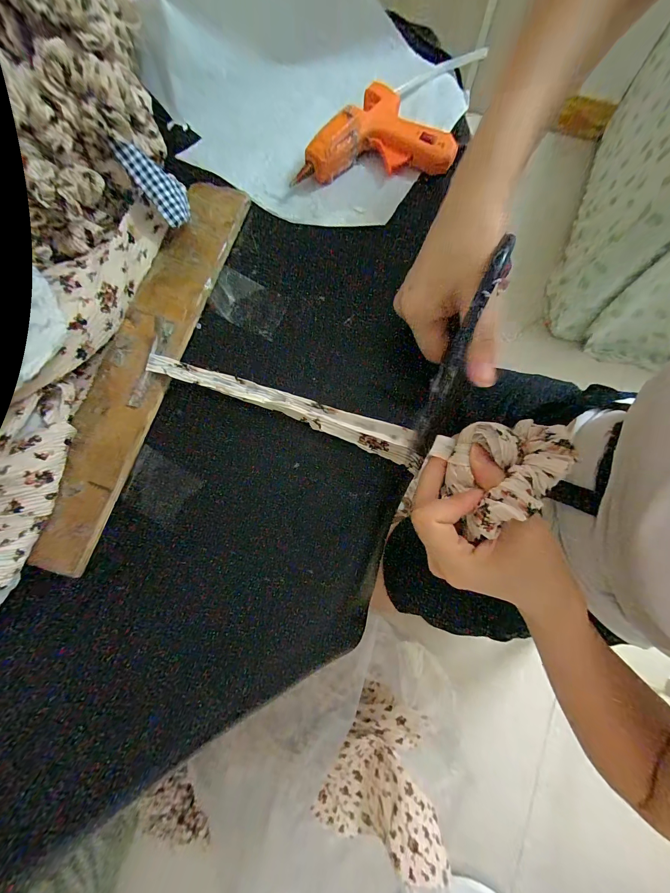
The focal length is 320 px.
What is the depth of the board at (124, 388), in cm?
27.3
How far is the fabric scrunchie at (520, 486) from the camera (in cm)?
21.1
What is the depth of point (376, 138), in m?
0.307
